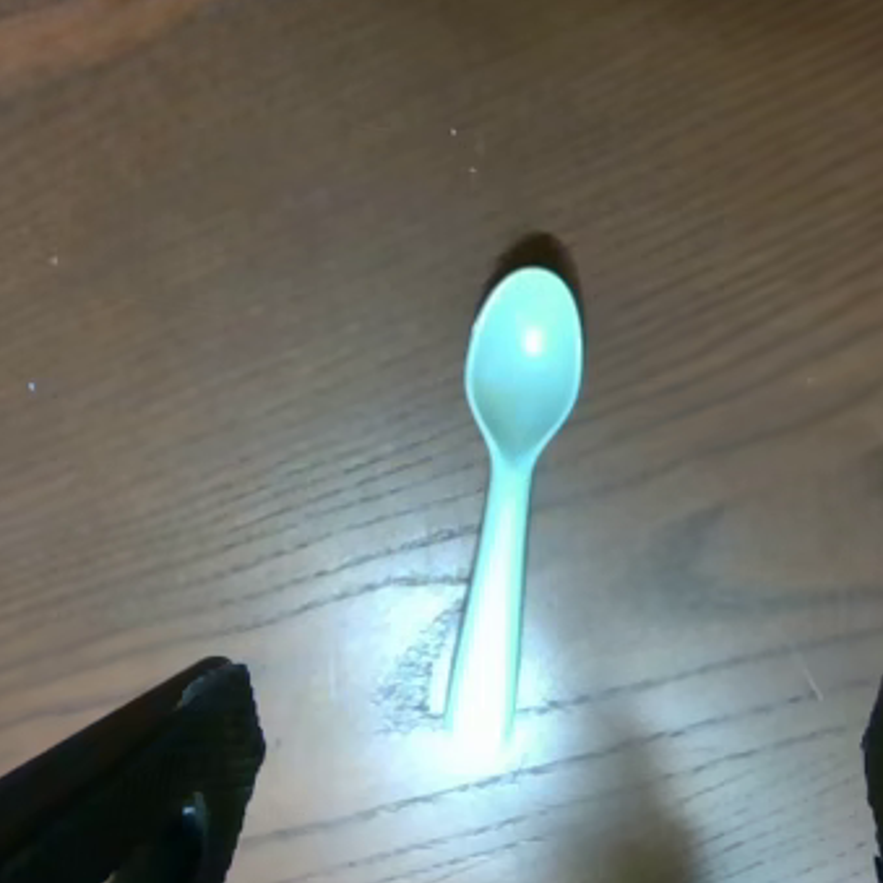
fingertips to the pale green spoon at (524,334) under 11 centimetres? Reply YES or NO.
NO.
